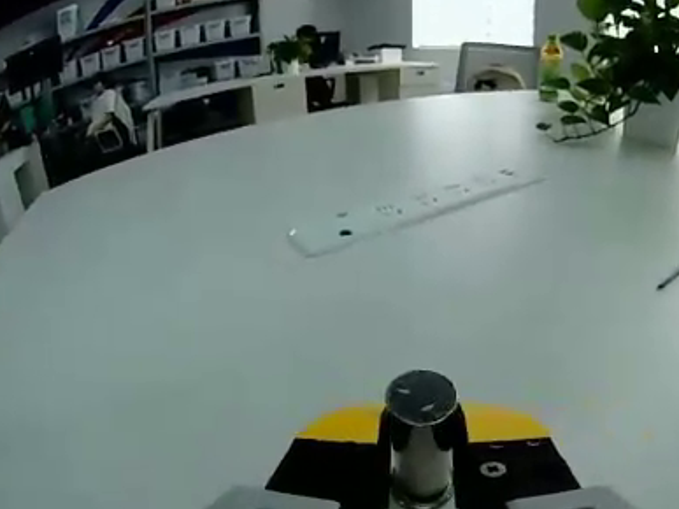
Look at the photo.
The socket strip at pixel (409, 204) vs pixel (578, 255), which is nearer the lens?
pixel (578, 255)
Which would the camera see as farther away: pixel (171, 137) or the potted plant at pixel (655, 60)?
pixel (171, 137)
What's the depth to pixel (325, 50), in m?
3.140
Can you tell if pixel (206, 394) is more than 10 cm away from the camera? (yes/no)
yes
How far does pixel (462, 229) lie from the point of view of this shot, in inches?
11.8
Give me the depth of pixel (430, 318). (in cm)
21.1
